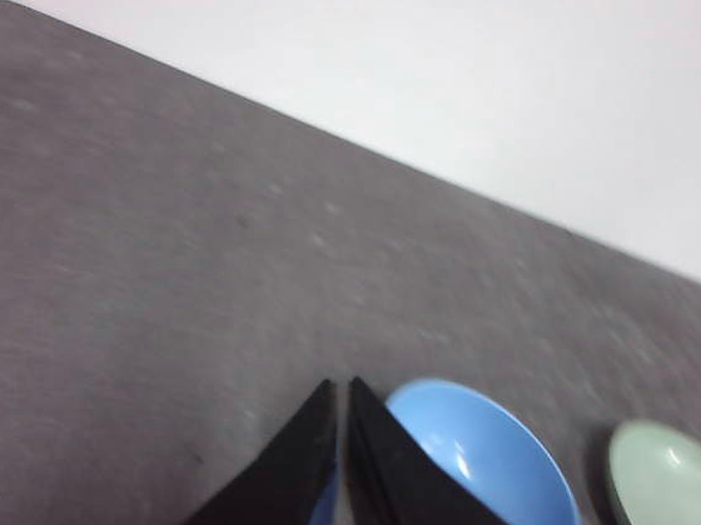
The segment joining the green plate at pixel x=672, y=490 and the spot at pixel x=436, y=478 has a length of 52.3cm.
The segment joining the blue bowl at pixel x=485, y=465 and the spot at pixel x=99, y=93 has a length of 48.9cm.
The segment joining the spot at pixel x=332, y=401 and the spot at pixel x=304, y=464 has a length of 2.7cm.
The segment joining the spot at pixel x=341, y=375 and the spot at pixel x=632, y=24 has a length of 57.2cm.
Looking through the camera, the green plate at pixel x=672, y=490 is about 49.9cm away.
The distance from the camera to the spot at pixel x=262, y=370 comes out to 39.0cm.
